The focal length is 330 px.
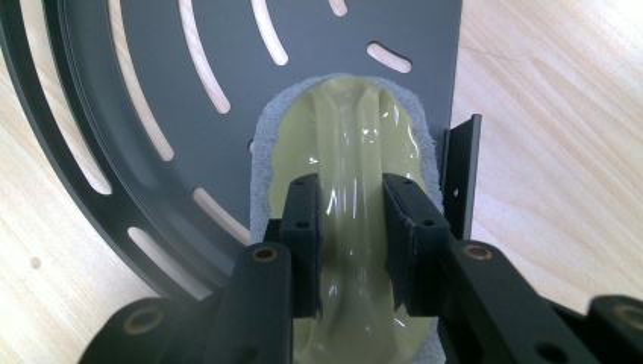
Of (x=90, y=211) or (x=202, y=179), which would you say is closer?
(x=90, y=211)

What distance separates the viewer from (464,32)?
17.0 cm

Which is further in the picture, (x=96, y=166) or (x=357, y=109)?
(x=96, y=166)

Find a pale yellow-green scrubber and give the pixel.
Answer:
(352, 143)

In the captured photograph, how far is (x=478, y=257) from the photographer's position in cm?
7.0

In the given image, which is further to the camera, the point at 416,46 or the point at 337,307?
the point at 416,46

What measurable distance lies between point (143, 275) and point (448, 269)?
12.6 cm

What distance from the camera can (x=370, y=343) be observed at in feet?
0.29

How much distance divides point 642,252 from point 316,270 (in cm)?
18.6

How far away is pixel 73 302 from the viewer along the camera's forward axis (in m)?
0.18

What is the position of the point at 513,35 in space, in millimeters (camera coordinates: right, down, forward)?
(99, -75, 169)

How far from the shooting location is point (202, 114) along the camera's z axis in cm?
17.8

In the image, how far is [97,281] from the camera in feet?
0.60

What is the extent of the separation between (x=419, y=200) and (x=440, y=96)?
0.341ft

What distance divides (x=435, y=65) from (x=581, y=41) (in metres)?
0.07

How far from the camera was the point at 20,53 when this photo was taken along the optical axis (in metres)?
0.15

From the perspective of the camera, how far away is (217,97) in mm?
177

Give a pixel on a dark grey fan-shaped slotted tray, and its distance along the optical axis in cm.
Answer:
(114, 91), 18.0 cm

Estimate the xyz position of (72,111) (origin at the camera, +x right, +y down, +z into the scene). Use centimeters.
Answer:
(-13.5, -3.8, 17.7)
